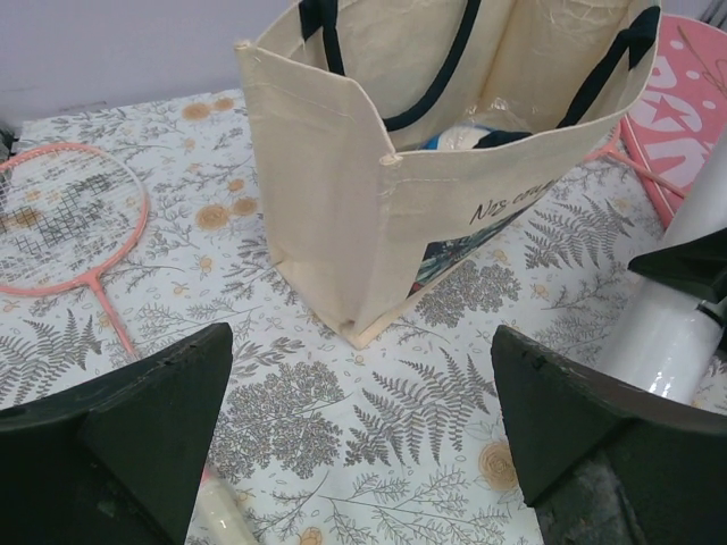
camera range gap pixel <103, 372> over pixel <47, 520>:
35.9 centimeters
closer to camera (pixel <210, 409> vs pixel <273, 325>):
pixel <210, 409>
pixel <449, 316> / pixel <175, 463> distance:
38.2 centimeters
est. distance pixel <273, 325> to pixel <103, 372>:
16.8 centimeters
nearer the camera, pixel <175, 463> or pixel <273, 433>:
pixel <175, 463>
